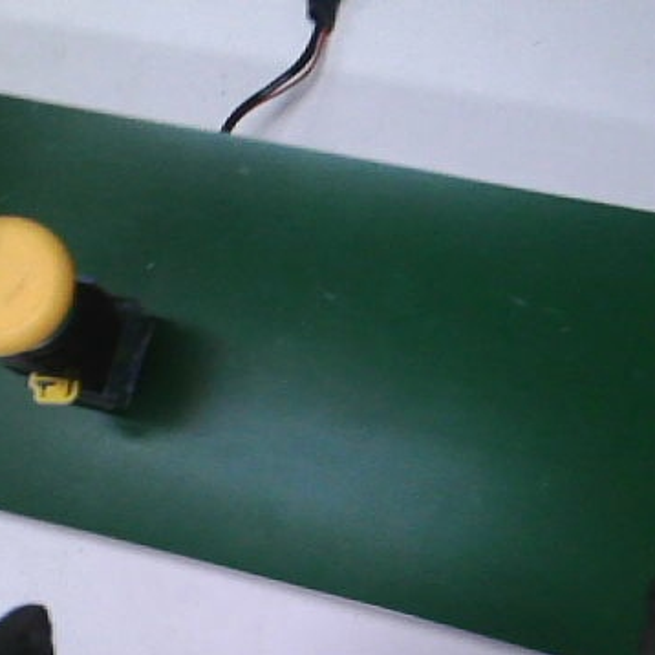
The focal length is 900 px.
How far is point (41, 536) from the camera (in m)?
0.366
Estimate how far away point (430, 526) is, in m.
0.283
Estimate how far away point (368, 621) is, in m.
0.347
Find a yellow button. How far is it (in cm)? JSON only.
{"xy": [2, 275], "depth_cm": 22.8}
